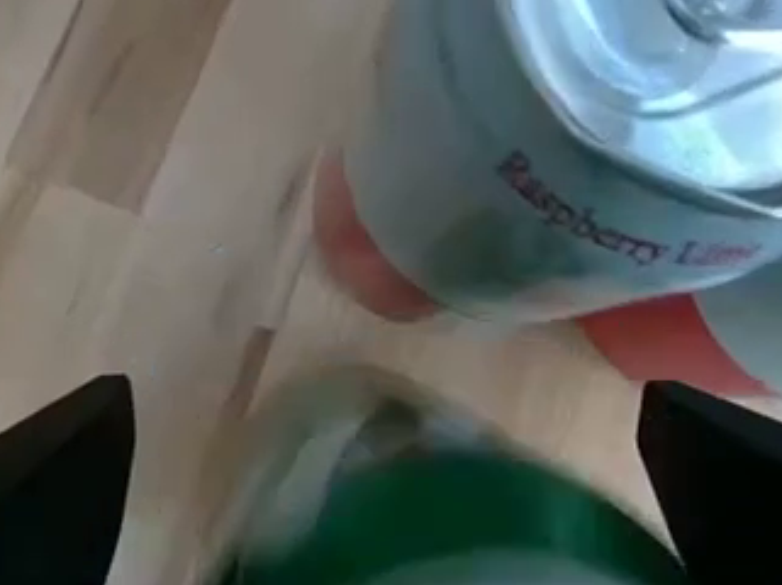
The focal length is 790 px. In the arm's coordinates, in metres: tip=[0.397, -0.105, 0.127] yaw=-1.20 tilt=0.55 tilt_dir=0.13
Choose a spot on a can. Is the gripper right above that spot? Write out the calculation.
Can: at (671, 28)
Where the gripper would land: (303, 411)
Error right in the image ≈ 0.022 m
Error up in the image ≈ 0.040 m
Image right, in the arm's axes = (cos(yaw), sin(yaw)) = (cos(-1.20), sin(-1.20)) = (0.362, -0.932)
Image up, in the arm's axes = (-sin(yaw), cos(yaw)) = (0.932, 0.362)
Move = error right × image right + error up × image up = 0.022 × (0.362, -0.932) + 0.040 × (0.932, 0.362) = (0.045, -0.006) m
Target = tip + move = (0.397, -0.105) + (0.045, -0.006) = (0.442, -0.111) m
Length of the move = √(0.045² + (-0.006)²) = 0.045 m
Lined up (within 0.02 m)? 0.045 ≥ 0.02, so no
